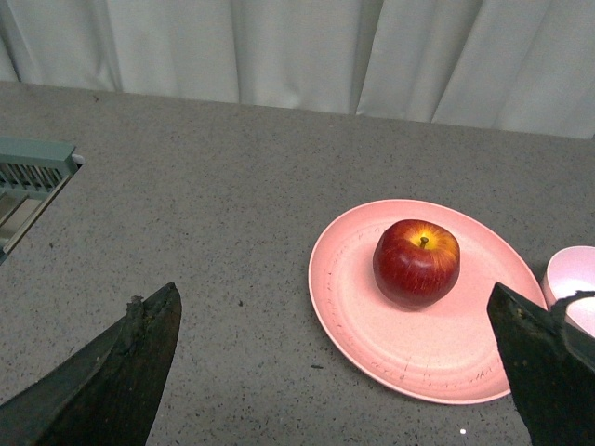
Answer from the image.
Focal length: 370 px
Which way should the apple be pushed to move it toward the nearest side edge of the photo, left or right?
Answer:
right
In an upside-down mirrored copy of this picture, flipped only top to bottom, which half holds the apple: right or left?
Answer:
right
